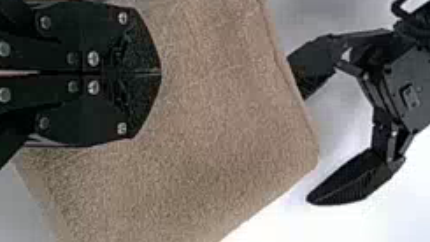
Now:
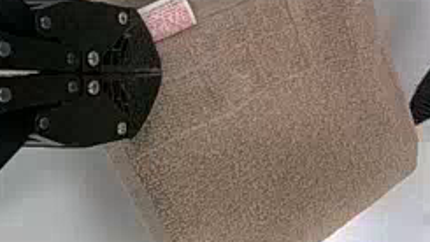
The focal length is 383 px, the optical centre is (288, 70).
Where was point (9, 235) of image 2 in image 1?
out of view
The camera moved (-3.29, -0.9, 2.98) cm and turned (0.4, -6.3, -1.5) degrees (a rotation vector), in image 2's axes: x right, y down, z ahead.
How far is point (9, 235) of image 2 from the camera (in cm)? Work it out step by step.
Same point in image 1: out of view, so can't triangulate
Depth: about 19.2 cm
